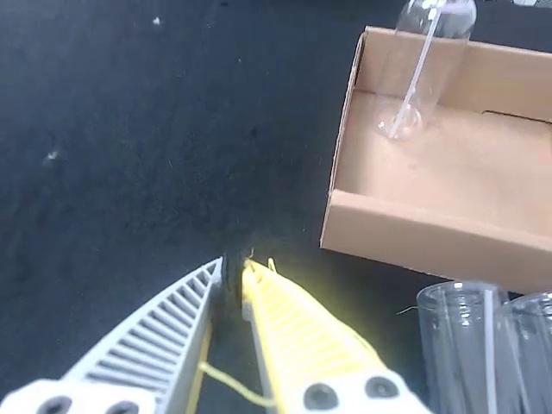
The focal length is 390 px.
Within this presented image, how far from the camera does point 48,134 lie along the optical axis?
0.970 feet

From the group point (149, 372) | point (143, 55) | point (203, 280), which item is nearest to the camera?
point (149, 372)

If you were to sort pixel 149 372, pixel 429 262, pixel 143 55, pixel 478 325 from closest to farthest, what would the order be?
1. pixel 149 372
2. pixel 478 325
3. pixel 429 262
4. pixel 143 55

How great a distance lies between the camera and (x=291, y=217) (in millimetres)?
251

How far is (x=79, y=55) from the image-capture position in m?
0.349

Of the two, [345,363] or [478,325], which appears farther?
[478,325]

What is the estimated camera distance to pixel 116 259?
23.8 cm

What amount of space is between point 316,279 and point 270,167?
86 millimetres

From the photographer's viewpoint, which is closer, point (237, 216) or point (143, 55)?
point (237, 216)

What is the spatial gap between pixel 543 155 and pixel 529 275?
12.7cm

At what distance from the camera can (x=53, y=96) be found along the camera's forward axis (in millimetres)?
319

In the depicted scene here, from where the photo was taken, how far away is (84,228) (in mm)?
249

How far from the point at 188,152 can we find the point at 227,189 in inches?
1.75

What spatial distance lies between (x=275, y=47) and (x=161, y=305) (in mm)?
297

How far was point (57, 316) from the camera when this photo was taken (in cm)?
22.0

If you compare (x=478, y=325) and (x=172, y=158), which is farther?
(x=172, y=158)

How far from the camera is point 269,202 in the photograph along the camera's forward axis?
0.845ft

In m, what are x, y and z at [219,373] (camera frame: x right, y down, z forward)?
(-0.024, 0.088, 0.201)

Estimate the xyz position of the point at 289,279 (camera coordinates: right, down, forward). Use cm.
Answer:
(1.3, 4.5, 22.8)

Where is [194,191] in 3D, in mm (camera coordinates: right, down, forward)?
(-48, -7, 264)

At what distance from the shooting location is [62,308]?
222 mm

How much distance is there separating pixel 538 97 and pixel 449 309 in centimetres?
18.9

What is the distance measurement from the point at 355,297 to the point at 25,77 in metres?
0.324
